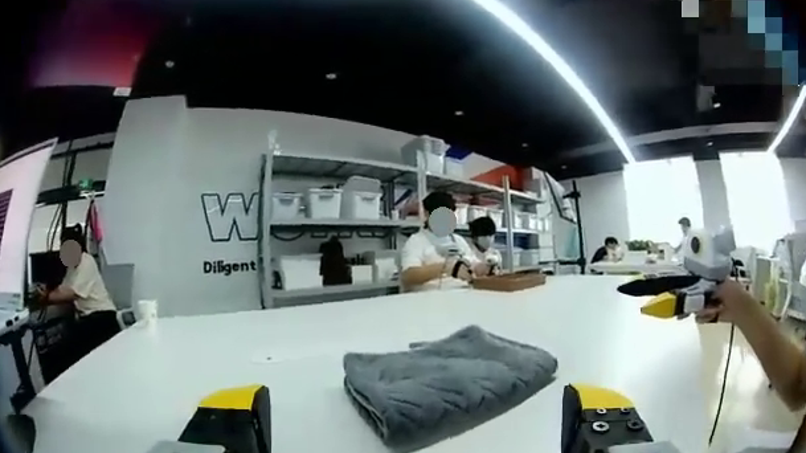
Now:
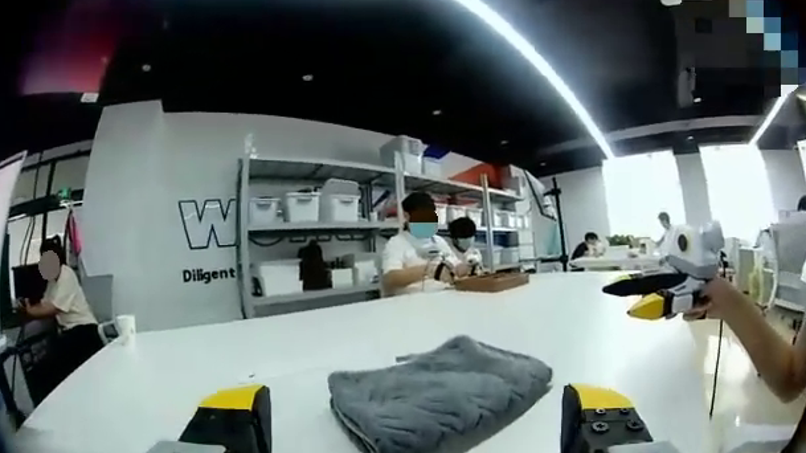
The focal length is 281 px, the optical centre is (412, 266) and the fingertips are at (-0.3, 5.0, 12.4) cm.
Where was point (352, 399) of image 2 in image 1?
[364, 377]
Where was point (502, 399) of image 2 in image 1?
[505, 383]
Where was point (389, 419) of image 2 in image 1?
[397, 393]
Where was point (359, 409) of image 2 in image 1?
[369, 386]
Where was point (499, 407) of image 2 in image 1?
[502, 390]
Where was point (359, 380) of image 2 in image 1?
[372, 361]
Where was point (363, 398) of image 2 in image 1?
[374, 377]
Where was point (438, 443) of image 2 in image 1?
[441, 418]
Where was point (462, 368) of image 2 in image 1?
[470, 356]
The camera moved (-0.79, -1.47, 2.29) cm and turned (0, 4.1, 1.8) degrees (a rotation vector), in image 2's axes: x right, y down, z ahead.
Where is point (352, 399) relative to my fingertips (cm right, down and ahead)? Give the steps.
Match in image 1: (364, 377)
Lens distortion: too large to triangulate
Depth by eye ~ 27.7 cm
Right of the camera ~ -6.5 cm
Down from the camera ~ 14.5 cm
From the fingertips = (right, down, depth) - fingertips = (-6.5, 14.5, 27.7) - (-0.3, 5.0, 12.4) = (-6.2, 9.5, 15.3) cm
Is that point where the fingertips would close? no
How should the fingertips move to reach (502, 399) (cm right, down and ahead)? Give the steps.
Match in image 1: (505, 383)
Lens distortion: too large to triangulate
Depth by eye ~ 26.8 cm
Right of the camera ~ 9.7 cm
Down from the camera ~ 14.4 cm
From the fingertips = (right, down, depth) - fingertips = (9.7, 14.4, 26.8) - (-0.3, 5.0, 12.4) = (10.0, 9.4, 14.4) cm
Is that point where the fingertips would close? no
